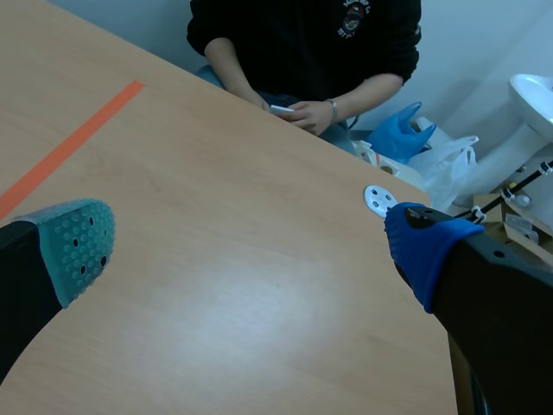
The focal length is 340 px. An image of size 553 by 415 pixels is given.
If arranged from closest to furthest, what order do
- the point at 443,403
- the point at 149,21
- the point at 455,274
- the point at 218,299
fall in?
the point at 455,274, the point at 218,299, the point at 443,403, the point at 149,21

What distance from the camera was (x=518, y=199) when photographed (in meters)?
2.081

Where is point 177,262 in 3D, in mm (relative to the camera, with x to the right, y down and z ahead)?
(-123, 67, 398)

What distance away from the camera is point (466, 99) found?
228.8 centimetres

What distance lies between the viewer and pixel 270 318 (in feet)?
1.324

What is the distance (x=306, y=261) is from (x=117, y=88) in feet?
1.293

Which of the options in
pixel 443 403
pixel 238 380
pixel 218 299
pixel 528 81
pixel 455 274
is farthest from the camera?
pixel 528 81

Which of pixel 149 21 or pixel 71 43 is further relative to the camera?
pixel 149 21

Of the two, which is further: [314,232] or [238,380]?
[314,232]

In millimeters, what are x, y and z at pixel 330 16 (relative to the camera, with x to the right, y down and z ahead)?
(112, -434, 771)

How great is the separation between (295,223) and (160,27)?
0.839 metres

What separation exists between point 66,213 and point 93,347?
0.287 meters

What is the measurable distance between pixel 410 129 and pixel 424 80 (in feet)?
1.648

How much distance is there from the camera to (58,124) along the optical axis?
0.442m

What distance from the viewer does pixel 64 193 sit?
390 millimetres

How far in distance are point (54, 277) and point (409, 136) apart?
195.9cm

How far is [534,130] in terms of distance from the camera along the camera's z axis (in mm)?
1893

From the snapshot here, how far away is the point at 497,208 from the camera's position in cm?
191.9

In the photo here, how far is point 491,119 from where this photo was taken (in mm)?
2349

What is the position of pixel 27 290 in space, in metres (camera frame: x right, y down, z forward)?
(-0.060, 0.020, 0.078)

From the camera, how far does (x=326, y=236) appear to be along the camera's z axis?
52.0 centimetres

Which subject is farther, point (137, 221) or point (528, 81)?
point (528, 81)

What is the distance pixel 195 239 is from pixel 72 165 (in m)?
0.177
